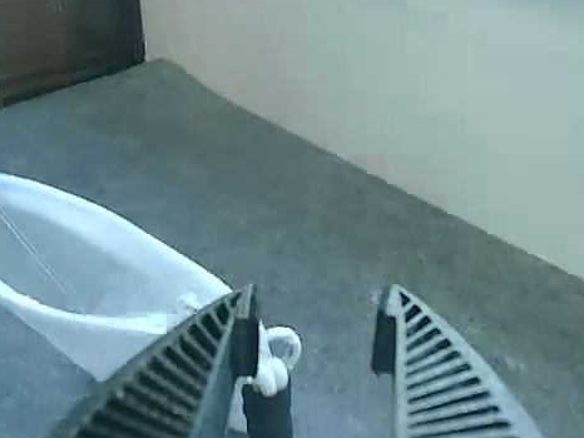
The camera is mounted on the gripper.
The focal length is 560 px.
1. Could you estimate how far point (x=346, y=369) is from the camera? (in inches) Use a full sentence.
The range from the camera to point (x=346, y=369) is 15.6 inches.
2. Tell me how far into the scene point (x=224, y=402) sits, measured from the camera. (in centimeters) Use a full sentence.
From where the picture was taken, point (x=224, y=402) is about 10.8 centimeters away.
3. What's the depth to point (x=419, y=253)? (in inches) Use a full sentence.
From the viewpoint of this photo, point (x=419, y=253) is 19.4 inches away.
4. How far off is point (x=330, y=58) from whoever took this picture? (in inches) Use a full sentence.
Along the camera's viewing axis, point (x=330, y=58) is 21.6 inches out.
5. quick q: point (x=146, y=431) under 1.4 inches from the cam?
No.
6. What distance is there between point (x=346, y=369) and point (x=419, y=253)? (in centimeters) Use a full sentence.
From point (x=346, y=369) to point (x=419, y=253) it is 14.2 centimeters.
